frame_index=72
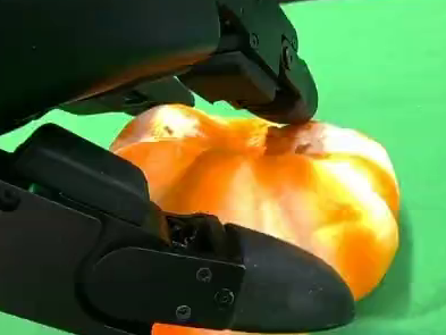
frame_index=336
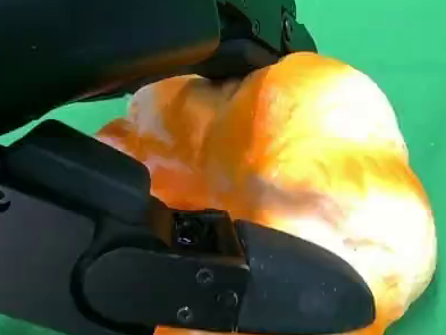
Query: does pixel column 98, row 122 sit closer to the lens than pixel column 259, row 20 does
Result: No
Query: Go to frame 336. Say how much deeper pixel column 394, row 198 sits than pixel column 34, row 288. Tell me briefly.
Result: 2.4 cm more distance.
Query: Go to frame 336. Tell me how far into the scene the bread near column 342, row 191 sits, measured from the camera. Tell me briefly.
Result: The bread near column 342, row 191 sits about 9.8 cm away.
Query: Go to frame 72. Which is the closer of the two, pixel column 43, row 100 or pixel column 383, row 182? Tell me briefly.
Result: pixel column 43, row 100
